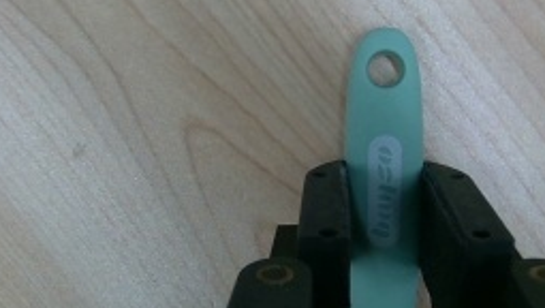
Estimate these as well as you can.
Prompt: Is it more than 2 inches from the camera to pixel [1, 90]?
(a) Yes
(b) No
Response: a

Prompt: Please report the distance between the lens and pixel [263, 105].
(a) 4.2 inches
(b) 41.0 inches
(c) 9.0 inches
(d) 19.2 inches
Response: a

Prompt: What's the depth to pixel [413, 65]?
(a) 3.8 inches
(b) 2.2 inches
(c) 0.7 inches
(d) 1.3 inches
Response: a

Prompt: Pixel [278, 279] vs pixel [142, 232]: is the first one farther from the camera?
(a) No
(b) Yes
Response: a

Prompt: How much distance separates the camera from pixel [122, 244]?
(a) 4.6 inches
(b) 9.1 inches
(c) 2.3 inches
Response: a

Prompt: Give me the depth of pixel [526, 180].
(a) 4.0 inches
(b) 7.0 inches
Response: a

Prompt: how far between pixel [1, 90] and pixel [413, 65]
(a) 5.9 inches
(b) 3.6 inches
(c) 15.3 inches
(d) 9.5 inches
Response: b

